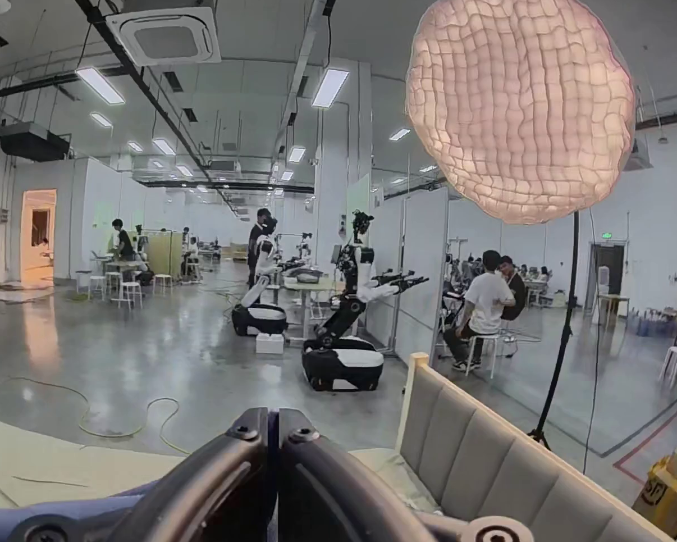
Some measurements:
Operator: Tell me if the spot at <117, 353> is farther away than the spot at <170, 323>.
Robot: Nope
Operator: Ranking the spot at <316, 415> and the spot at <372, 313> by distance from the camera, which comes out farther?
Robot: The spot at <372, 313>
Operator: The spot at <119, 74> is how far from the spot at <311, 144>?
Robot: 4.28 m
